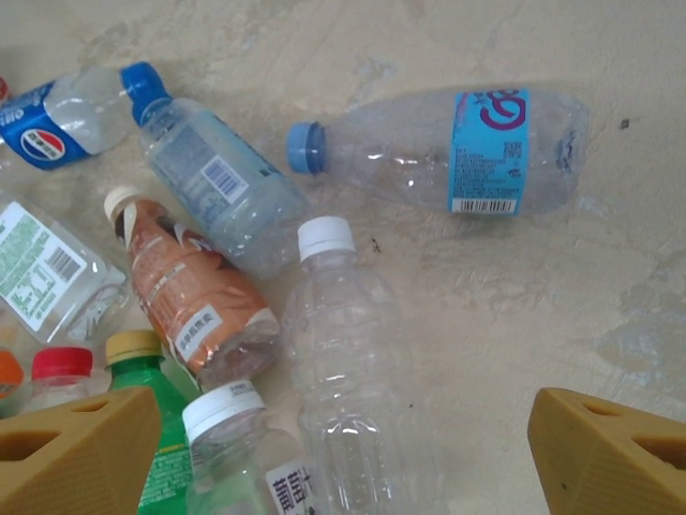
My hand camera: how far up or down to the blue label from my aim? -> up: 3.1 cm
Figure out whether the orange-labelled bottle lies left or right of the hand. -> left
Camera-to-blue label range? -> about 21.3 cm
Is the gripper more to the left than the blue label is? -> yep
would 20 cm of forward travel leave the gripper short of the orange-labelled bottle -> nope
